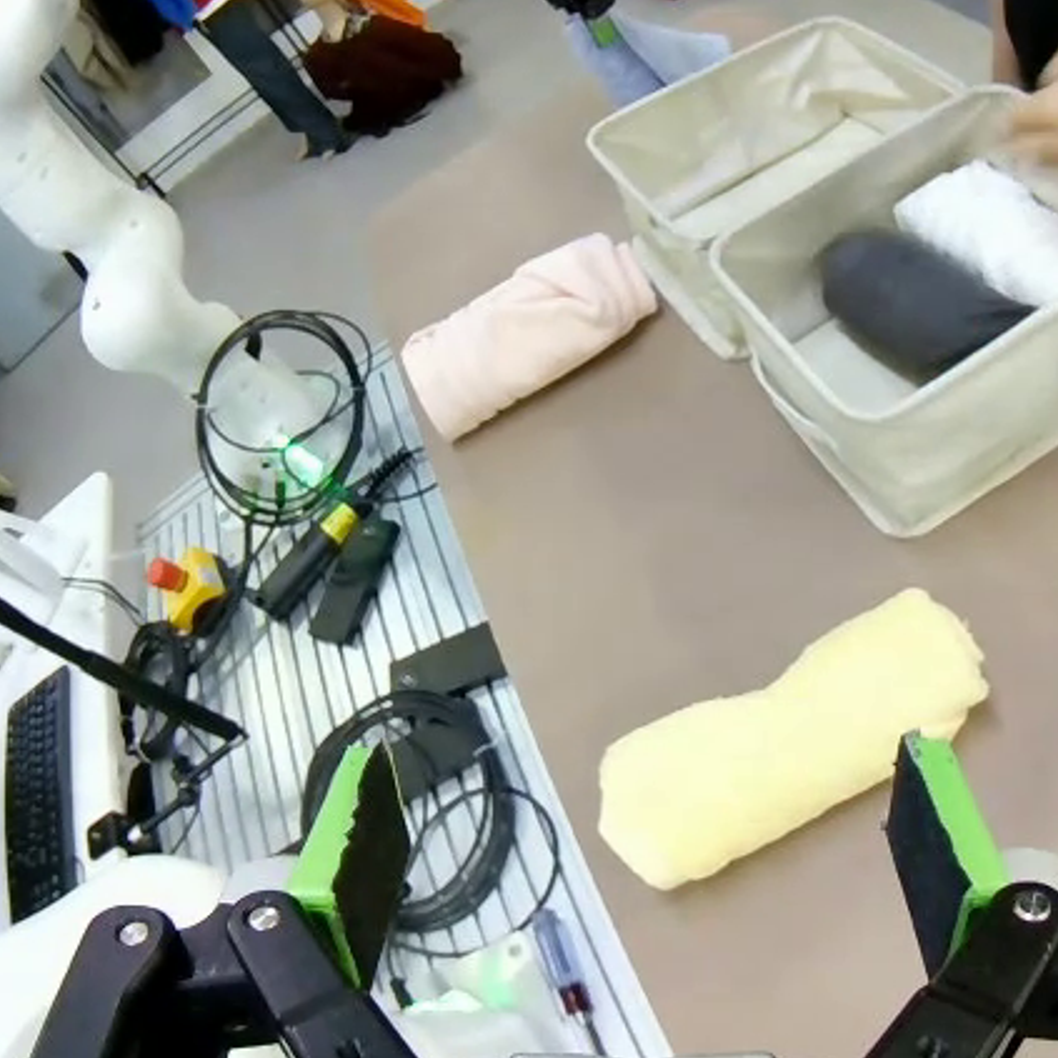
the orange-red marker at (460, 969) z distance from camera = no orange-red marker visible
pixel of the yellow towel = (791, 736)
